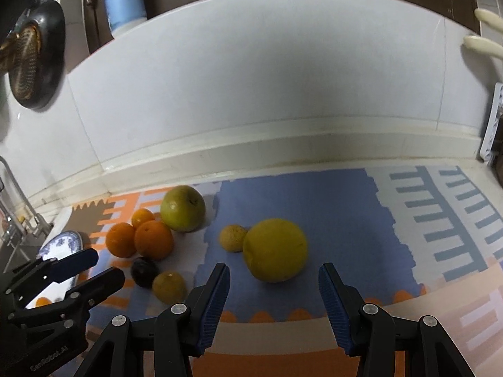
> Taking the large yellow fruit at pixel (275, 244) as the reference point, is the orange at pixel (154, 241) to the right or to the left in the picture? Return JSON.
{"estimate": "left"}
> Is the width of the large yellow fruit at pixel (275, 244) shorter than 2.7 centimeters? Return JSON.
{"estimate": false}
